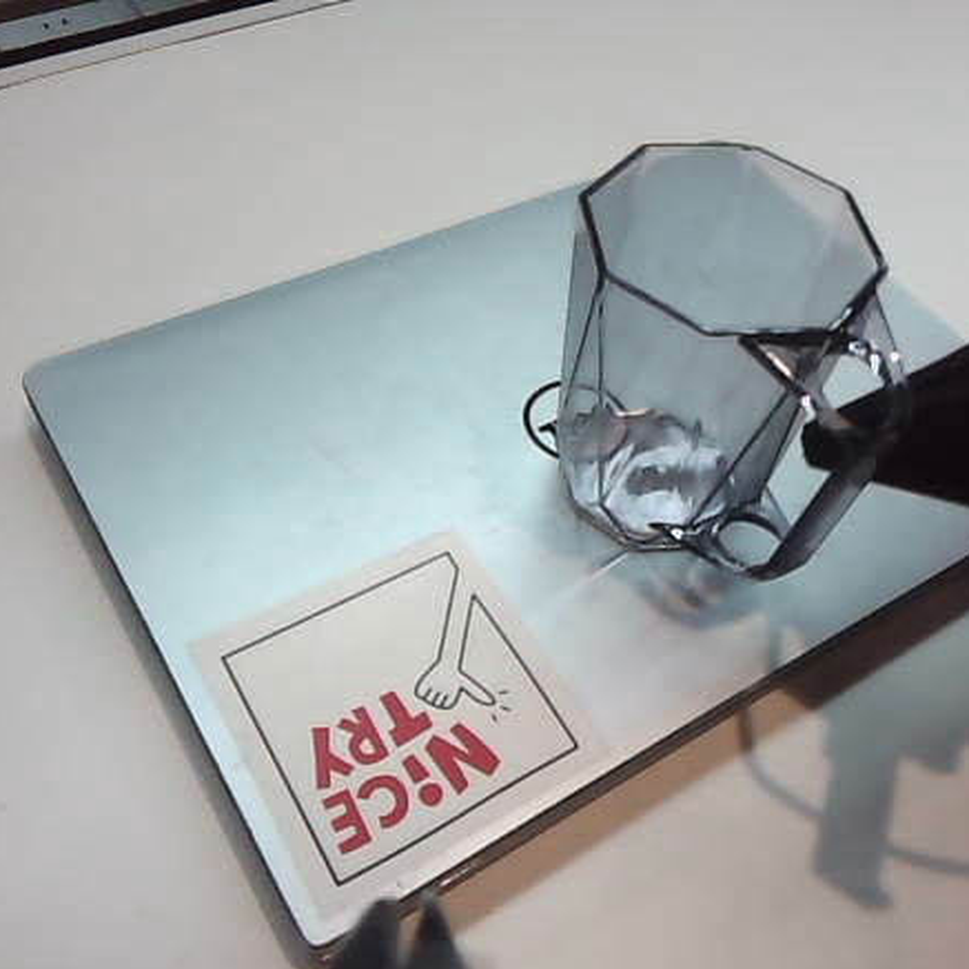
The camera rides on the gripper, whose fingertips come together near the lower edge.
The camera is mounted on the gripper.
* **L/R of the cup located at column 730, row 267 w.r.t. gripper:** Right.
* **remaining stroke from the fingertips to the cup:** 236 mm.
